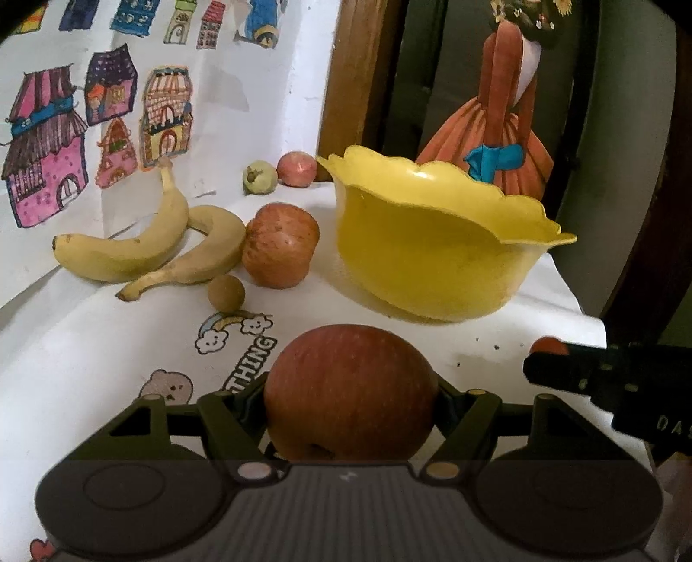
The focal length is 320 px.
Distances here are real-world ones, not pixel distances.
How far apart, point to point, are the point at (x=273, y=378) and the point at (x=395, y=311)? A rough figure will do. Answer: Around 162 mm.
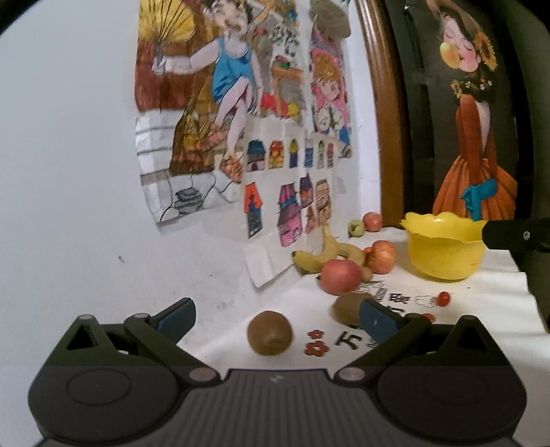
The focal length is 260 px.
How far apart, point to point, are the point at (x=296, y=324) and the point at (x=430, y=77)? A rough figure will do. Answer: Around 1085 mm.
